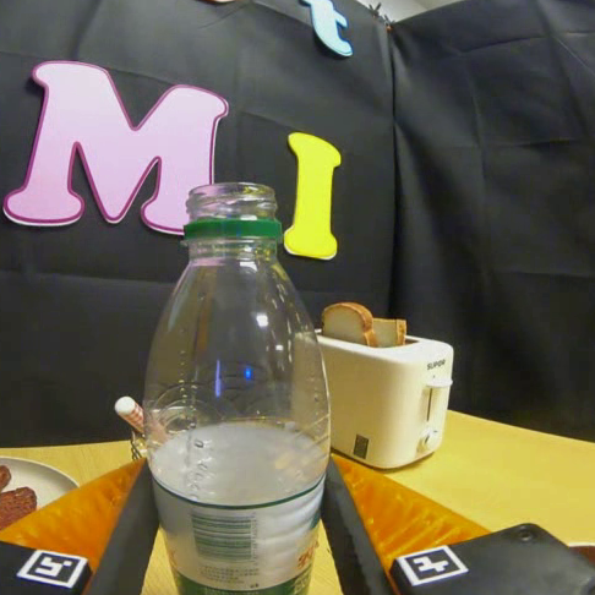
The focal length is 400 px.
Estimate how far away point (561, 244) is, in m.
0.728
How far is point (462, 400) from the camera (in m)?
0.892
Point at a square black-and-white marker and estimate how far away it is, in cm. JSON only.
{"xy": [429, 566], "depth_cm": 6.1}
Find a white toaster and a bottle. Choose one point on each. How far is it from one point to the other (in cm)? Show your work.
White toaster: pixel (391, 382), depth ≈ 39.3 cm
Bottle: pixel (233, 443), depth ≈ 10.2 cm
Gap across the image ≈ 16.2 cm
Depth gap = 39.3 - 10.2 = 29.1 cm
Straight-line distance = sqrt(gap across the image^2 + depth gap^2) = sqrt(16.2^2 + 29.1^2) = 33.3 cm
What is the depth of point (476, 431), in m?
0.496
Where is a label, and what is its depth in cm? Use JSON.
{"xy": [239, 547], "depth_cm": 10.1}
